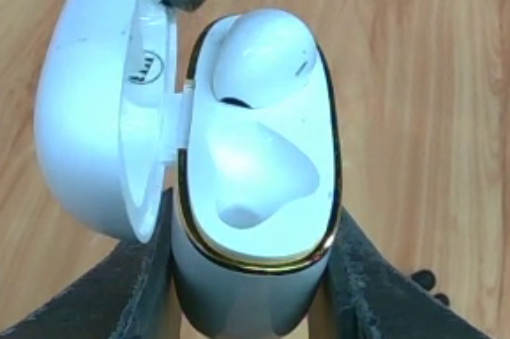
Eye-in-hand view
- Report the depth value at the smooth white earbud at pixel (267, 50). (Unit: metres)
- around 0.113 metres
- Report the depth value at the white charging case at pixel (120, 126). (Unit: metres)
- around 0.093 metres
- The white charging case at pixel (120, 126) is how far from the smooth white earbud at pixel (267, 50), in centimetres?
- around 3.0 centimetres
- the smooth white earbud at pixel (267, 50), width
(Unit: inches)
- around 0.6 inches
